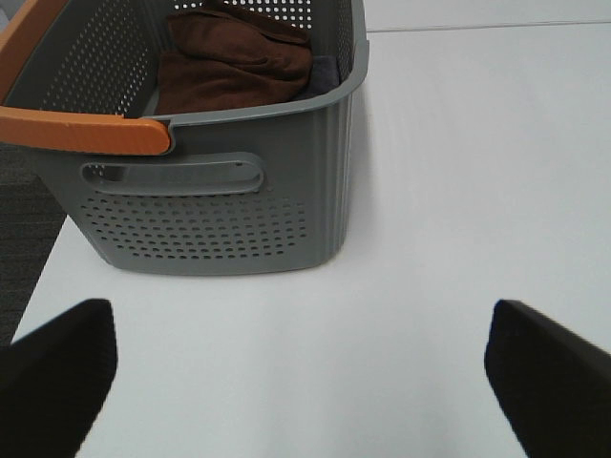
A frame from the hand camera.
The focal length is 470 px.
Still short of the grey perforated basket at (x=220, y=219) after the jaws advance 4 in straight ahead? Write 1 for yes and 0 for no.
1
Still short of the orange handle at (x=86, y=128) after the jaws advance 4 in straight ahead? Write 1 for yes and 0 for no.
1
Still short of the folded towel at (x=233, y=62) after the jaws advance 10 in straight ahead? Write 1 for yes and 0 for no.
1
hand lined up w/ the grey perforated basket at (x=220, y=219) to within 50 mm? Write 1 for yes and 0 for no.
0
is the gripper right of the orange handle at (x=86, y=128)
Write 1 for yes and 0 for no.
1
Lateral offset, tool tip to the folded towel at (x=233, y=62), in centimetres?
6.8 to the left
